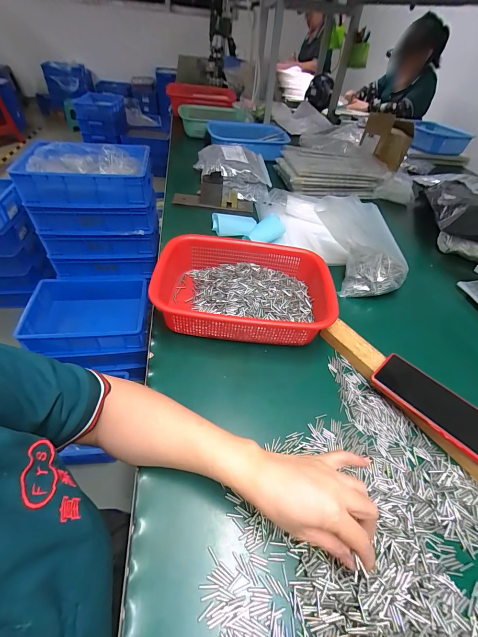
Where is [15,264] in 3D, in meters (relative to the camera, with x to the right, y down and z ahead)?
(-0.953, -0.232, 1.236)

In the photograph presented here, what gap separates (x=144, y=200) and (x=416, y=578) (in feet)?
3.588

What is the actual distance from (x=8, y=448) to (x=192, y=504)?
0.630 feet

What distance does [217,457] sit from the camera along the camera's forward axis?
28.7 centimetres

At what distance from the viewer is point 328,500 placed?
0.834 feet

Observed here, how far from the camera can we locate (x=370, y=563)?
255 millimetres

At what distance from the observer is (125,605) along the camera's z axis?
0.832 ft

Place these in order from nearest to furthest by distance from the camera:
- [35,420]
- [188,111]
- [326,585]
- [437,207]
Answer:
[35,420]
[326,585]
[437,207]
[188,111]

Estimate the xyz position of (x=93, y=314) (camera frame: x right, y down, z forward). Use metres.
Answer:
(-0.626, -0.018, 1.248)

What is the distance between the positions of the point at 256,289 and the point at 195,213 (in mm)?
346

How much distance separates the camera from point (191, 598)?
0.860 ft

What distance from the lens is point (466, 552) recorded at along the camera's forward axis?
304 mm

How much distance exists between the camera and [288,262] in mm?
558

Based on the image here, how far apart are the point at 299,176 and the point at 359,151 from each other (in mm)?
311

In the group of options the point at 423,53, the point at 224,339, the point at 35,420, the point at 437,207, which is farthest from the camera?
the point at 423,53

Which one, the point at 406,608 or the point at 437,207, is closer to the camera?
the point at 406,608

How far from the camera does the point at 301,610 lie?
263 millimetres

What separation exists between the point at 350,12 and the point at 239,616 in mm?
1590

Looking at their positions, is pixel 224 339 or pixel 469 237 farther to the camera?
pixel 469 237

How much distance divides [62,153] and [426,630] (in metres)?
1.432

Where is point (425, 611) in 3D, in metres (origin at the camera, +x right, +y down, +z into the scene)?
(0.169, 0.265, 0.262)

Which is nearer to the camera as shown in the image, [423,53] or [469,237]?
[469,237]

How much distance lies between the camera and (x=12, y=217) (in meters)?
1.222
